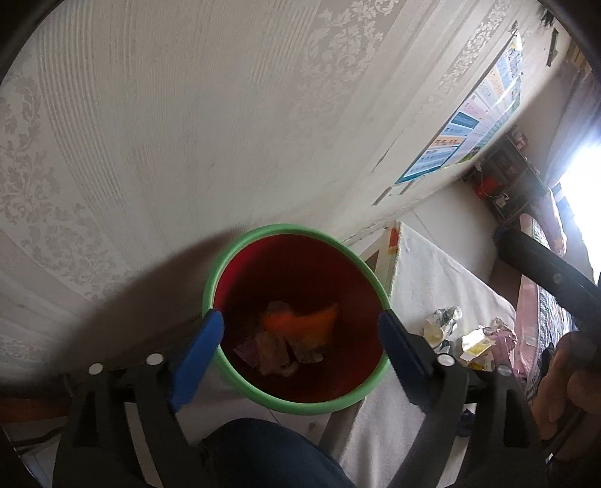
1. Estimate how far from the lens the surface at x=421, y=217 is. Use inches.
47.7
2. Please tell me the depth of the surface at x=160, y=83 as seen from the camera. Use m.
0.089
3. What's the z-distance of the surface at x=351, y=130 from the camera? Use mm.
253
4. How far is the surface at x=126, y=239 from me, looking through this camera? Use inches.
7.0
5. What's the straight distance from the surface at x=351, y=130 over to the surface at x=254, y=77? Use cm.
16.2
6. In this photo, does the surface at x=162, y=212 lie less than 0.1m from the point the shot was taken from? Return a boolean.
false
